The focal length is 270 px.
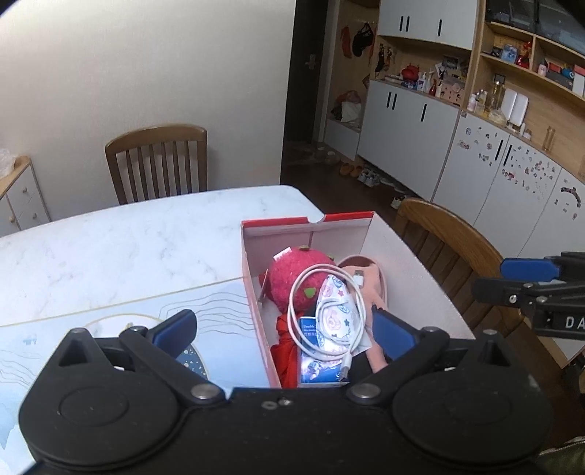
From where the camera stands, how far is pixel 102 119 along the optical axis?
2.768ft

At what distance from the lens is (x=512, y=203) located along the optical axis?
122.3cm

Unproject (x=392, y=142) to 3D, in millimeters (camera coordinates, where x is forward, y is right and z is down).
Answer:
(2040, 872, -893)

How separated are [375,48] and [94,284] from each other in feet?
8.621

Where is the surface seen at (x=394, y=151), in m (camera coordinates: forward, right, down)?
(2.062, 0.886, -0.815)

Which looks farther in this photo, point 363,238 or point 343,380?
point 363,238

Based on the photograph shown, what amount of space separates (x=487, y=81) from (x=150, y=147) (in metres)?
2.147

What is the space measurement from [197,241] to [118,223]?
0.197 m

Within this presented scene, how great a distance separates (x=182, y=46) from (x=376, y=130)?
1.825m

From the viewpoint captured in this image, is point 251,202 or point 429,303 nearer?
point 429,303

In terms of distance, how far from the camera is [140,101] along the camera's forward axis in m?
0.884

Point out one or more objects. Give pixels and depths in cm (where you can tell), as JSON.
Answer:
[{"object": "red-rimmed white cardboard box", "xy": [413, 267], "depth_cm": 32.5}, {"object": "fuzzy pink plush toy", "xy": [293, 272], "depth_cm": 31.5}, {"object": "marble worktop", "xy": [128, 241], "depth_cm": 45.3}, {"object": "coiled white cable", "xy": [325, 311]}]

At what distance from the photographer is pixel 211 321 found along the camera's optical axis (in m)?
0.350

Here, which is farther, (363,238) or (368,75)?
(368,75)

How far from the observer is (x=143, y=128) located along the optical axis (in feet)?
3.014

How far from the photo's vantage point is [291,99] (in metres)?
2.649

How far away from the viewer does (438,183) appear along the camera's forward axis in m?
1.739

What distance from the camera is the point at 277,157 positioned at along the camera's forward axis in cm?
136.0
